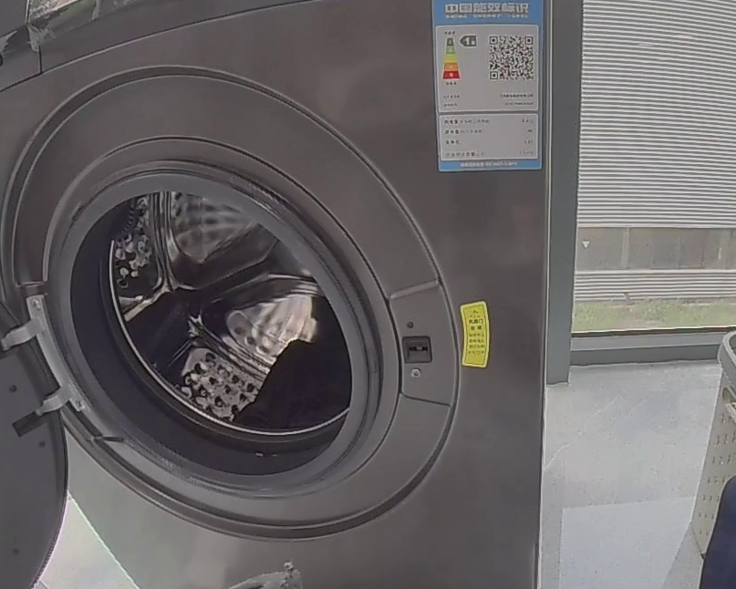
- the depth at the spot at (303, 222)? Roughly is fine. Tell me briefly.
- The distance from the camera to the spot at (303, 222) is 14 inches.
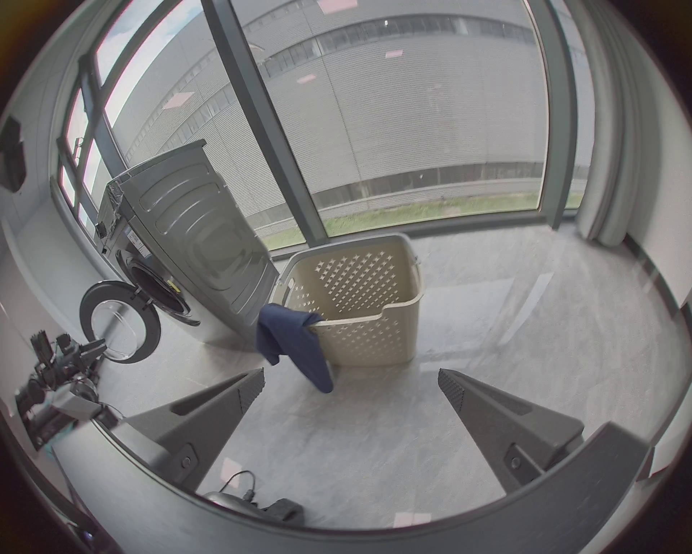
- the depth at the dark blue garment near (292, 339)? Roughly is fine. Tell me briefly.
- The distance from the camera to the dark blue garment near (292, 339) is 16 inches.
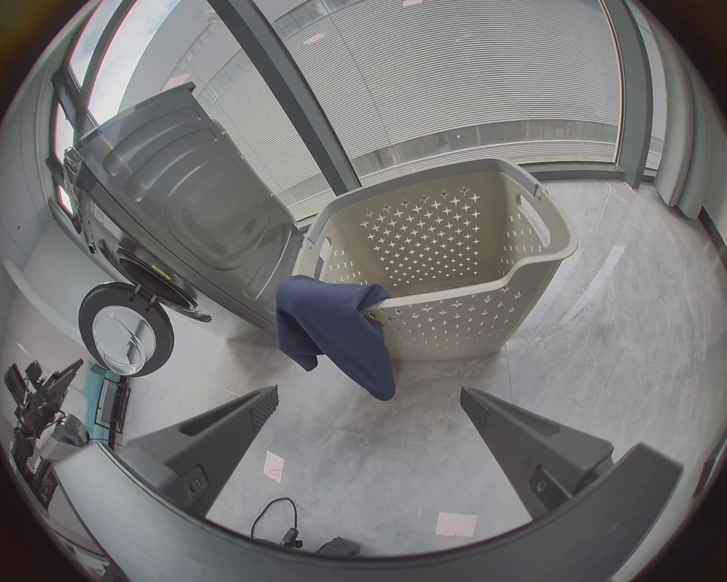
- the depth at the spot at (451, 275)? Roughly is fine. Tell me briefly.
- The distance from the camera to the spot at (451, 275) is 21 inches.
